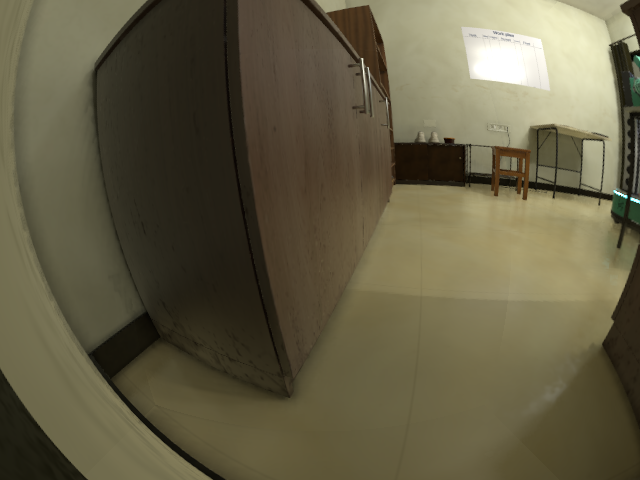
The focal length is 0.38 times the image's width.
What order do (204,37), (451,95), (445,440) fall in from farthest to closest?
(451,95)
(445,440)
(204,37)

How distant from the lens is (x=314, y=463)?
0.855ft

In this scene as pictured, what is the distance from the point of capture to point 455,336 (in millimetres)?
478

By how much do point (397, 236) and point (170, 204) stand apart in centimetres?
97.5

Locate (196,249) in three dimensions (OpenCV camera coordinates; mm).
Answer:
(-176, 14, 317)

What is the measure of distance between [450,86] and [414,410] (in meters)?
2.975

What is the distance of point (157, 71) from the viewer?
233 mm

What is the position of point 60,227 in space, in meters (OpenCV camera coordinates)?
(-0.538, -0.026, 0.298)

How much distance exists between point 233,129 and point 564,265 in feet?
3.847

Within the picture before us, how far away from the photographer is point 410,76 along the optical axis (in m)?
2.209

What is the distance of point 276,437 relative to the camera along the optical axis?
12.10 inches

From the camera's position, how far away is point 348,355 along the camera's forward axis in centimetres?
48.1

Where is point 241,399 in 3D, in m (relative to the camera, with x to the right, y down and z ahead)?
(-0.151, 0.307, 0.382)

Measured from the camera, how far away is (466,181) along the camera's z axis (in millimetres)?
2387

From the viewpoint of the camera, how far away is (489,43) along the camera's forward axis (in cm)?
165.2

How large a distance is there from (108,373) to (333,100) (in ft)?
2.733

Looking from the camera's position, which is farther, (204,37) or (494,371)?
(494,371)

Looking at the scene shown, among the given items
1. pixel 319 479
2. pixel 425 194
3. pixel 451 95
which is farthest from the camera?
pixel 451 95

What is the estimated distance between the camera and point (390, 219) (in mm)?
1341

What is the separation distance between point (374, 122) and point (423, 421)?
1.033m

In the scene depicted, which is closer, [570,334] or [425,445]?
[425,445]

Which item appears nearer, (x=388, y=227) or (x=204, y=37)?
(x=204, y=37)

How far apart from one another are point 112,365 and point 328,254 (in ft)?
1.979
